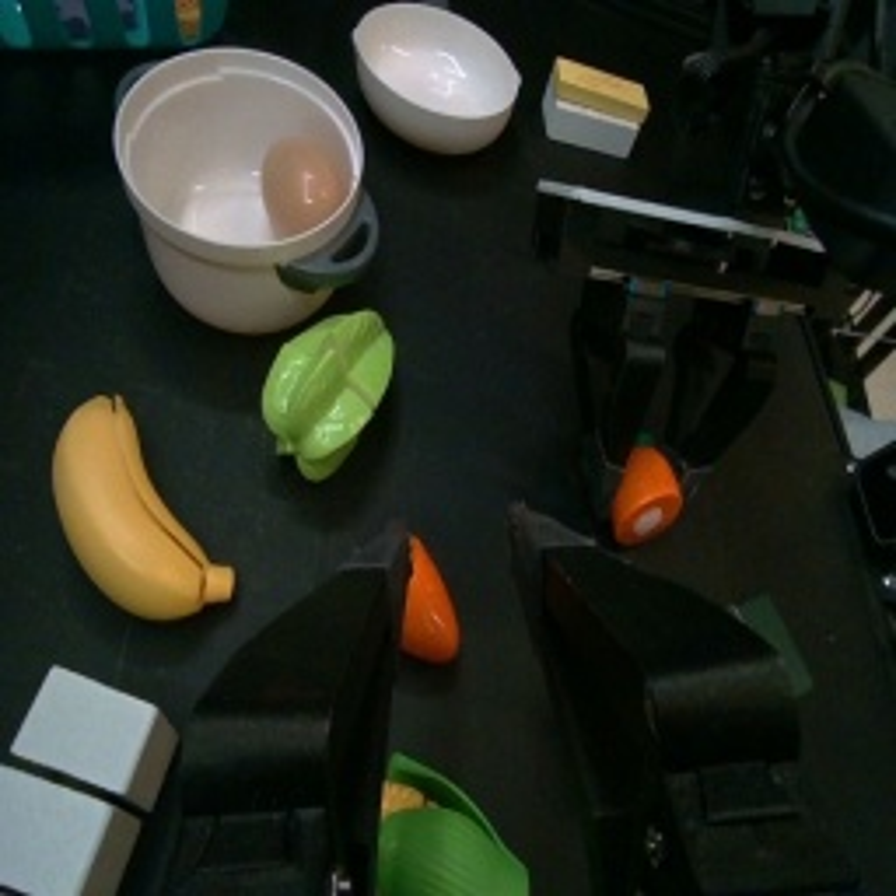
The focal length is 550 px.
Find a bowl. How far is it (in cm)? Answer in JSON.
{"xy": [432, 75], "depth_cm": 40.5}
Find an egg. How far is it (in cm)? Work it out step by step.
Position in the image: (302, 187)
Edges: (262, 201), (334, 165)
Size in pixels = √((334 − 262)² + (201 − 165)²) = 80 px
Actual size ≈ 4.0 cm
Distance = focal length × actual size ÷ size in pixels = 550 × 4.0 ÷ 80 = 27.5 cm
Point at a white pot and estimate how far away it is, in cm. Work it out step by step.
Position in the image: (194, 131)
Edges: (142, 218), (363, 152)
Size in pixels = √((363 − 142)² + (218 − 152)²) = 231 px
Actual size ≈ 10.8 cm
Distance = focal length × actual size ÷ size in pixels = 550 × 10.8 ÷ 231 = 25.7 cm
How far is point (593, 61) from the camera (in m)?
0.48
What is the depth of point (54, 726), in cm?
16.6
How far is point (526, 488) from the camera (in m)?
0.29
